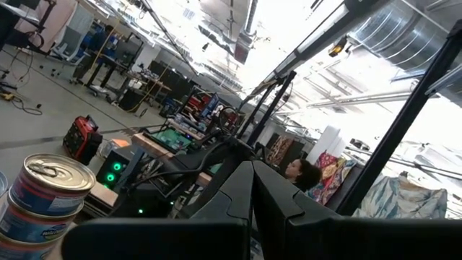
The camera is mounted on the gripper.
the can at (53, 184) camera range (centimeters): 29
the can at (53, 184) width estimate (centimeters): 8
